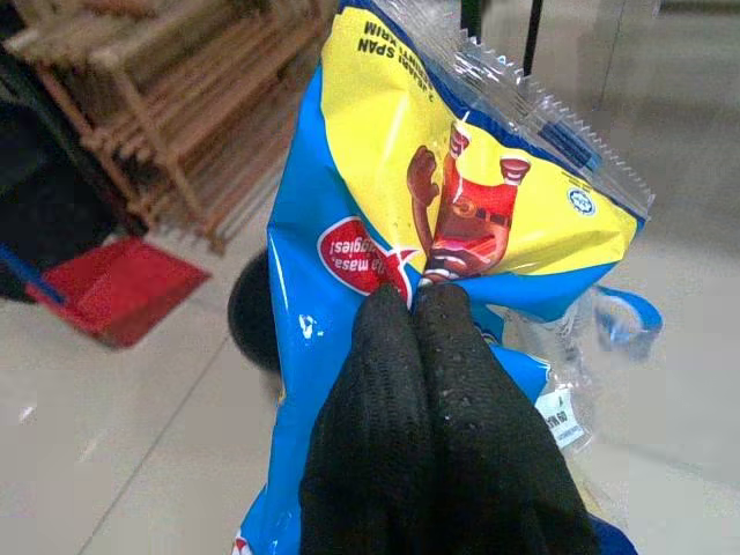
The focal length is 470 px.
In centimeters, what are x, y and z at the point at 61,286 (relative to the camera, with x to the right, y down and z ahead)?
(-61.9, 2.1, 93.4)

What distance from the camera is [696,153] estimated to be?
1.027m

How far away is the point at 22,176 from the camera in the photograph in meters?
0.888

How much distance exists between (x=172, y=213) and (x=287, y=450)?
1.035 metres

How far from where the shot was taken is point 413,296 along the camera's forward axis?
0.327ft

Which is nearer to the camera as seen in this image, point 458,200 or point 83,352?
point 458,200

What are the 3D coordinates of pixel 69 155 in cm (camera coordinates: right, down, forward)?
(-57.4, -22.9, 88.8)

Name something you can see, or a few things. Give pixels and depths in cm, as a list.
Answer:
- snack packet (464, 219): 10.8 cm

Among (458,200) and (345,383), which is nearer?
(345,383)

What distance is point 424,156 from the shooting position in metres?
0.104

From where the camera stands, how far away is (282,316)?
109 mm

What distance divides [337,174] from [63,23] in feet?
3.106

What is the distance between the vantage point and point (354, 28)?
0.315 feet

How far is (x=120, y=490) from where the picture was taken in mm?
738

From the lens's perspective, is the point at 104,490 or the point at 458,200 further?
the point at 104,490

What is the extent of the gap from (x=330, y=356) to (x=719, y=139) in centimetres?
127.4

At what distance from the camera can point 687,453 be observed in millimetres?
666
